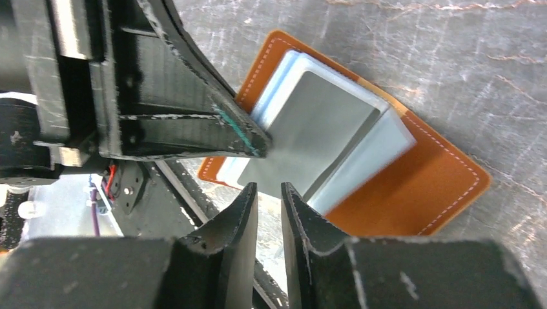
please estimate depth for the spot at pixel [127, 202] 355 mm.
Range to the spot at pixel [246, 237]? 84 mm.
For this image, determine the depth of the spot at pixel [79, 226]. 470 mm.
Distance of the spot at pixel [498, 139] from the lens? 141 mm.
